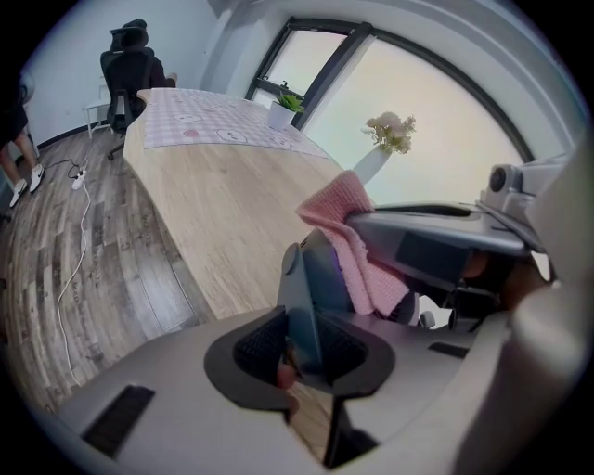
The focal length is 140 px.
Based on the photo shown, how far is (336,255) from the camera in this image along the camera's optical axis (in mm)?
90

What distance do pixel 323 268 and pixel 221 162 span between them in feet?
0.838

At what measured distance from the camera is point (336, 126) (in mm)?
922

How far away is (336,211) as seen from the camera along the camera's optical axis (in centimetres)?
10.0

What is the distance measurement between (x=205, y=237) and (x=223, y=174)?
0.127m

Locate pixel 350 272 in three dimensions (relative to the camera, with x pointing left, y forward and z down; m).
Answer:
(-0.034, 0.084, 0.022)

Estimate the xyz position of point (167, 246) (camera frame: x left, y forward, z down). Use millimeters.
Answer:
(805, 697, 51)

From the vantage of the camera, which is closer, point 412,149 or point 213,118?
point 213,118

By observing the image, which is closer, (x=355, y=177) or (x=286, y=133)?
(x=355, y=177)

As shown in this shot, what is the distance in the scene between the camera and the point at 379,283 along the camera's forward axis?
76 mm

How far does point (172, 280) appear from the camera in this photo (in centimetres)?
62.5

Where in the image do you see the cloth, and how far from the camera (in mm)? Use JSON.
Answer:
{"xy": [357, 242], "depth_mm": 83}

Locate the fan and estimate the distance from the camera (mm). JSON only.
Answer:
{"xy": [311, 279], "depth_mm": 110}

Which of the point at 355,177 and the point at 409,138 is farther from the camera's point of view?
the point at 409,138

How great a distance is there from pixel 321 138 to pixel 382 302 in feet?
4.331

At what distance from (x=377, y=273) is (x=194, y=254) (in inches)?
6.42

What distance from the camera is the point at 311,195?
0.313 meters

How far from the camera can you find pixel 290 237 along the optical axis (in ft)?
0.682

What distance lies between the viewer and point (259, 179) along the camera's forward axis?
24.9 centimetres
